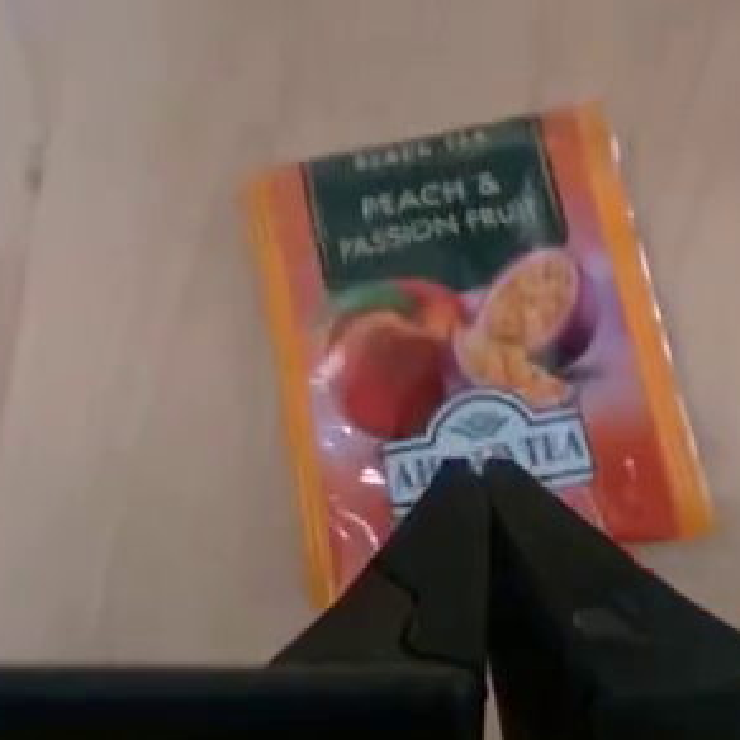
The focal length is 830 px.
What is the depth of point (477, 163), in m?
0.144
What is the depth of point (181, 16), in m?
0.165
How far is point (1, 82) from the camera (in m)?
0.166
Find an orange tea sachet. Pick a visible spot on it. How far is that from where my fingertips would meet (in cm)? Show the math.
Where the fingertips would meet: pixel (488, 511), depth ≈ 10.9 cm
Orange tea sachet: pixel (457, 290), depth ≈ 13.9 cm
Ahead = object depth − fingertip depth = 13.9 − 10.9 = 3.0 cm
Right of the fingertips ≈ -0.2 cm
Down from the fingertips ≈ -3.2 cm
Total distance = √(ahead² + right² + down²) = √(3.0² + (-0.2)² + (-3.2)²) = 4.4 cm
